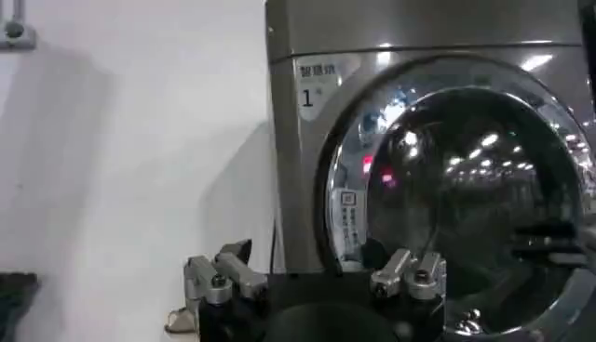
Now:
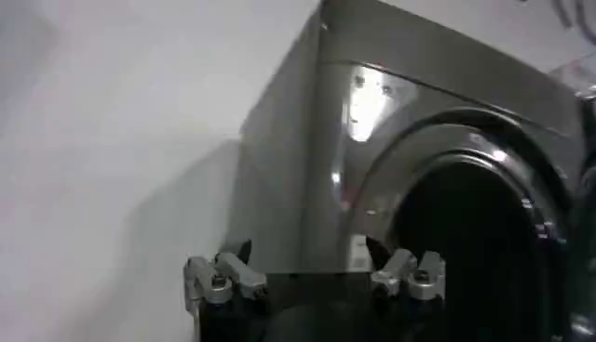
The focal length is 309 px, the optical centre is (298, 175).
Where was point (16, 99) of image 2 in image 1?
[99, 139]
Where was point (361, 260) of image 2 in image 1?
[330, 212]
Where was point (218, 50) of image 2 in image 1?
[228, 46]
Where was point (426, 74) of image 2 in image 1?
[369, 39]
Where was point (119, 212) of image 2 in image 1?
[189, 203]
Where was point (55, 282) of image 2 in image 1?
[162, 260]
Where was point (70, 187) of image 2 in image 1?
[151, 193]
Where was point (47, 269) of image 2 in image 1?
[155, 253]
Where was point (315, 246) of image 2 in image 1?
[294, 209]
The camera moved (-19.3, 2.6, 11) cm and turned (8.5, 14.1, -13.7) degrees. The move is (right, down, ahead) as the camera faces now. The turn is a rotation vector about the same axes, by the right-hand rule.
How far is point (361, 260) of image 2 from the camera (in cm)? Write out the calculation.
Same point in image 1: (330, 212)
Lens distortion: small
Corrected for the turn = (330, 212) rotated by (-8.5, -14.1, 13.7) degrees = (238, 258)
Disparity in x = 238 - 361 = -123 px
Pixels from centre = 238 - 298 = -60 px
Depth = (focal length × move right - pixels from centre × move ahead) / disparity = (309 × (-19.3) - (-60) × 11) / (-123) = (-5963.7 - (-660)) / (-123) = -5303.7 / (-123) = 43.1 cm
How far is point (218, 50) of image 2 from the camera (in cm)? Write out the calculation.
Same point in image 1: (228, 46)
Lens distortion: small
Corrected for the turn = (228, 46) rotated by (-8.5, -14.1, 13.7) degrees = (178, 67)
Disparity in x = 178 - 218 = -40 px
Pixels from centre = 178 - 298 = -120 px
Depth = (focal length × move right - pixels from centre × move ahead) / disparity = (309 × (-19.3) - (-120) × 11) / (-40) = (-5963.7 - (-1320)) / (-40) = -4643.7 / (-40) = 116.1 cm
